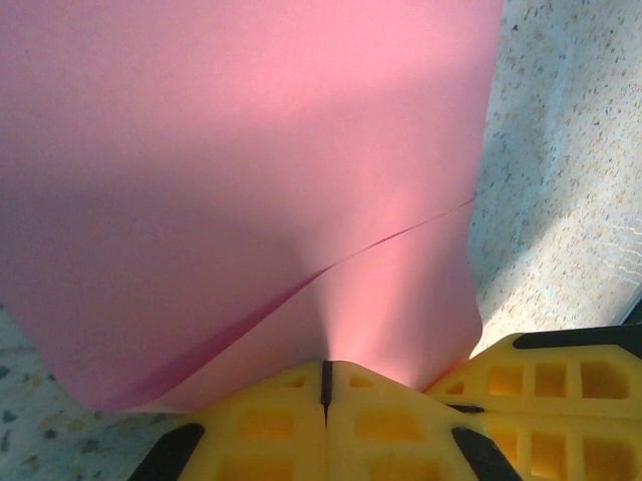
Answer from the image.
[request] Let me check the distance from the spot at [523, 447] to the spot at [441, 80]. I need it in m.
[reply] It comes to 0.089m.
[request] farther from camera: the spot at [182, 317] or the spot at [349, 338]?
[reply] The spot at [349, 338] is the farther one.
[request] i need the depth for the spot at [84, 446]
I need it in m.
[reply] Roughly 0.062m from the viewpoint.
